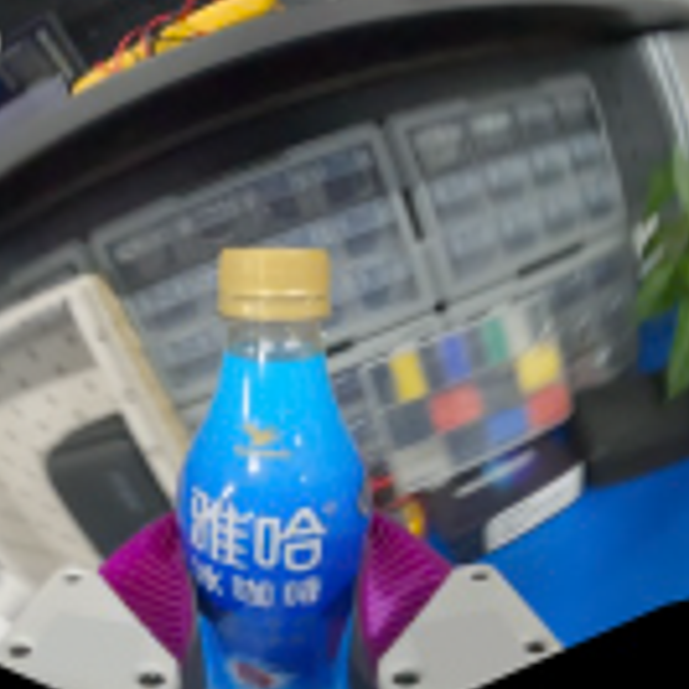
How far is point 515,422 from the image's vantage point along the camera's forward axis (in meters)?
0.417

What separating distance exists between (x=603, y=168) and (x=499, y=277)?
0.645 ft

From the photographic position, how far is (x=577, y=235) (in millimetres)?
443

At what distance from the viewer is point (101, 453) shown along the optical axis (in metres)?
0.316

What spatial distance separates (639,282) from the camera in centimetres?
48.1

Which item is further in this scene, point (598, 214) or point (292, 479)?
point (598, 214)

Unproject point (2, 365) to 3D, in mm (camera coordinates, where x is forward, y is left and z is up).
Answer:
(347, 327, -24)

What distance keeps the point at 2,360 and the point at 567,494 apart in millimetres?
561

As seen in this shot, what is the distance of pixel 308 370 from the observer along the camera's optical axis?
0.348 ft

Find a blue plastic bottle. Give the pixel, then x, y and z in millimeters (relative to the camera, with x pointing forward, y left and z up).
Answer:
(277, 515), at (95, 14, -38)

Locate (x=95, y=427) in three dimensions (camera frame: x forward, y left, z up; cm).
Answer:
(34.6, 21.2, -7.5)

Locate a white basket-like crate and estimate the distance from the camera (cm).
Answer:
(28,396), 36.3 cm

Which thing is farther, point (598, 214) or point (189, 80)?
point (598, 214)

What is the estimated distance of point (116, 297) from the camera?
366 millimetres

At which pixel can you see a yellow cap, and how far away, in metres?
[277,277], 0.099 metres

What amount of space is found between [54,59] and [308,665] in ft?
1.742

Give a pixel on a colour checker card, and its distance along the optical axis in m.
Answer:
(474, 385), 0.413 m

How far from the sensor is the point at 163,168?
0.491 metres

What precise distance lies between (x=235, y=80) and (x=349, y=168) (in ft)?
0.433

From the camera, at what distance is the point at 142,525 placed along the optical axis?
34.4 centimetres

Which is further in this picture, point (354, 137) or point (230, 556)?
point (354, 137)
